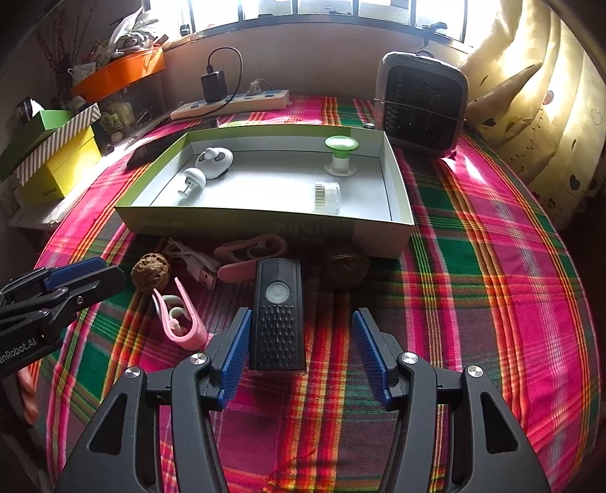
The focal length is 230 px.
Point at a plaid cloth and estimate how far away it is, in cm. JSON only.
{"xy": [492, 303], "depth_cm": 12.9}
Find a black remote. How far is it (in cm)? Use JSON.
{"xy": [279, 314], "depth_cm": 11.3}
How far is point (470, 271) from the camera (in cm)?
14.8
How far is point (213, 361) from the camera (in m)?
0.074
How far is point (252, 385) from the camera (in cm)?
11.0
